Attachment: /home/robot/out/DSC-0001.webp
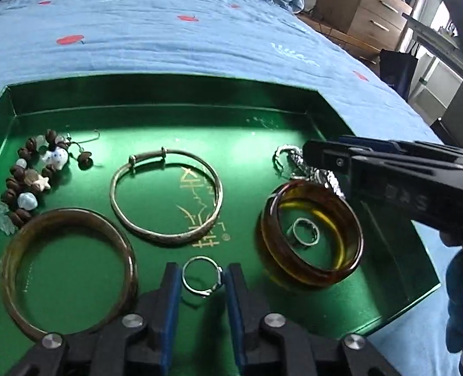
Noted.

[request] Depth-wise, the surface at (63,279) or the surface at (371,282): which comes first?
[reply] The surface at (63,279).
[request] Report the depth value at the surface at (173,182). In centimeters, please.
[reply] 17.0 cm.
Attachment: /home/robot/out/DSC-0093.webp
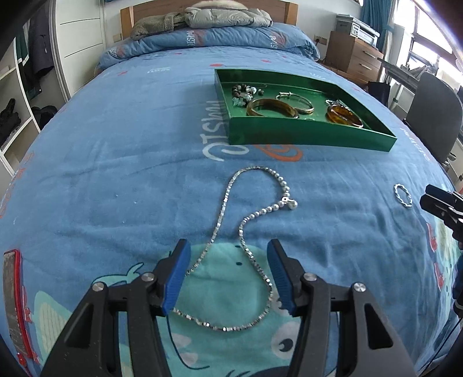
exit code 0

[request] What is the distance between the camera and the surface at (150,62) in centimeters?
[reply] 54.2 cm.
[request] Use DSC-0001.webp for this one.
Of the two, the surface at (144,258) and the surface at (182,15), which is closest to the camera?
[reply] The surface at (144,258).
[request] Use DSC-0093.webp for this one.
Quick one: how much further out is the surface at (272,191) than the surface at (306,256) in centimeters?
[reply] 3.1 cm.
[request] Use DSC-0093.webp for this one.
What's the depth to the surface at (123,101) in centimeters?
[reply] 27.9 cm.
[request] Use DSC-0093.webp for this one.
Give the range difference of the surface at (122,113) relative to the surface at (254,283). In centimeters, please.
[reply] 13.5 cm.
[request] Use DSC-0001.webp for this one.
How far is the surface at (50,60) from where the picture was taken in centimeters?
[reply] 24.4 cm.
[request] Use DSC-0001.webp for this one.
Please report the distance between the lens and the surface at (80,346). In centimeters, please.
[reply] 5.9 cm.
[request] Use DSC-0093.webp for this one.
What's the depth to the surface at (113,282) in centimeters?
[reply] 10.4 cm.
